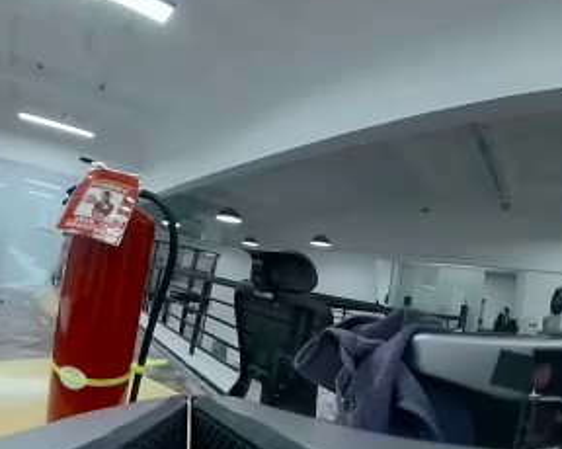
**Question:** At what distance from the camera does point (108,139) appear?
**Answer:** 5.26 meters

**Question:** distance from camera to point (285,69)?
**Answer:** 2.85 meters

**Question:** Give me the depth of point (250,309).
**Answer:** 1.23 meters

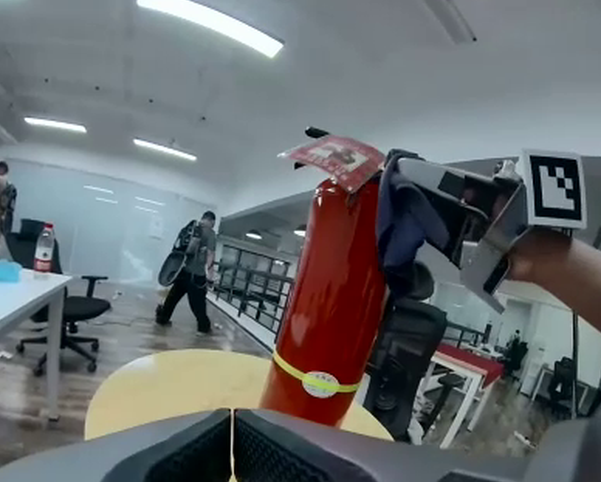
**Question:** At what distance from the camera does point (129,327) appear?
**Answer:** 2.02 meters

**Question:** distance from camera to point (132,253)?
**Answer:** 4.27 meters

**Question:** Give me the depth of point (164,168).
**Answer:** 4.91 meters

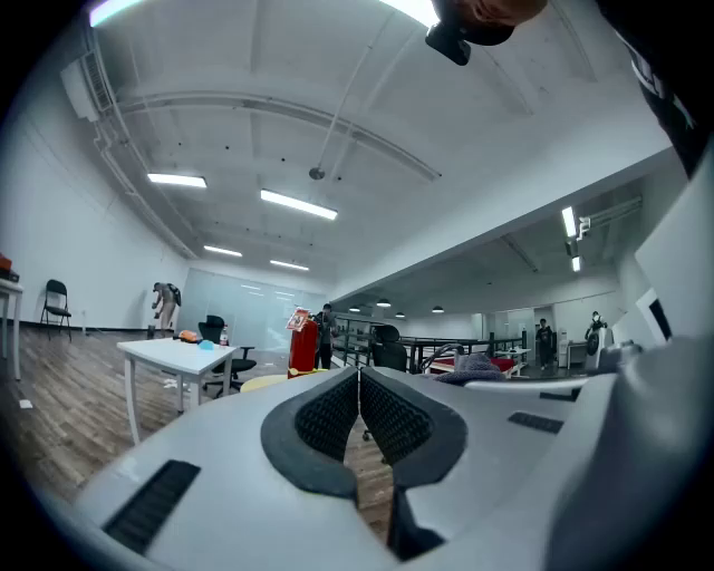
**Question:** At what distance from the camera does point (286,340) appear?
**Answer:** 5.42 meters

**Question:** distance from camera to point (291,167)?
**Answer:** 2.59 meters

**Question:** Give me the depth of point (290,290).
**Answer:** 5.98 meters

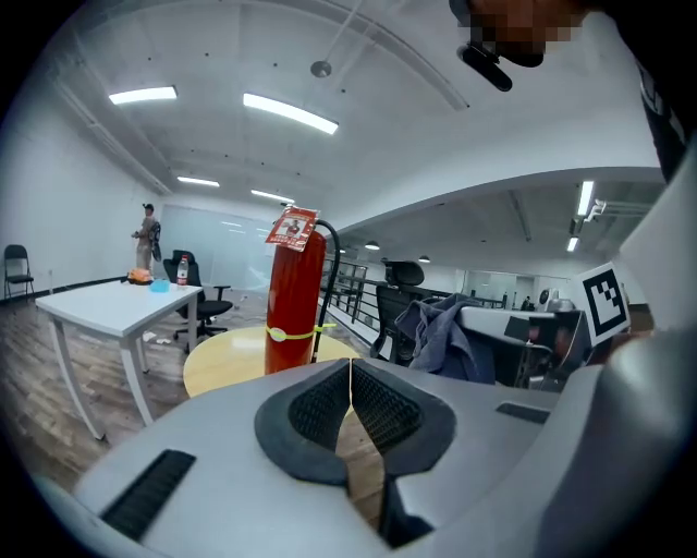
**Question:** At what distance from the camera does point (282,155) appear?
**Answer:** 3.42 meters

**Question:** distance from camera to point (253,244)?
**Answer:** 4.86 meters

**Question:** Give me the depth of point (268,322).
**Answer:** 0.38 meters

